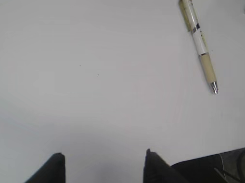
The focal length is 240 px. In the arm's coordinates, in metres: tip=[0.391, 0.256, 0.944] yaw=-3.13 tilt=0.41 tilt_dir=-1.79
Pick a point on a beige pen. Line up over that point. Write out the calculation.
Beige pen: at (199, 40)
Going straight down, the gripper lands at: (88, 136)
Error right in the image ≈ 0.142 m
Error up in the image ≈ 0.126 m
Image right, in the arm's axes = (cos(yaw), sin(yaw)) = (cos(-3.13), sin(-3.13)) = (-1.000, -0.012)
Image up, in the arm's axes = (-sin(yaw), cos(yaw)) = (0.012, -1.000)
Move = error right × image right + error up × image up = 0.142 × (-1.000, -0.012) + 0.126 × (0.012, -1.000) = (-0.140, -0.128) m
Target = tip + move = (0.391, 0.256) + (-0.140, -0.128) = (0.251, 0.128) m
Length of the move = √((-0.140)² + (-0.128)²) = 0.190 m
Lined up before the move (within 0.02 m)? 0.190 ≥ 0.02, so no
